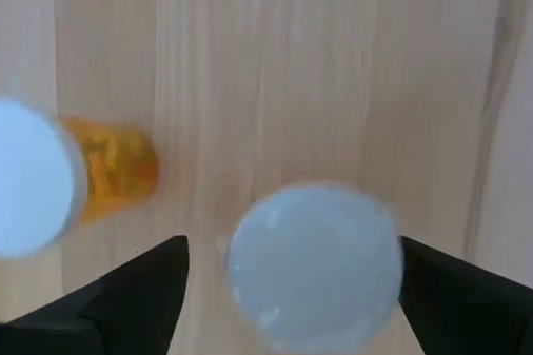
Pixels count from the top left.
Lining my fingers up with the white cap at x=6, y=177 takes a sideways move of 79 millimetres to the left.
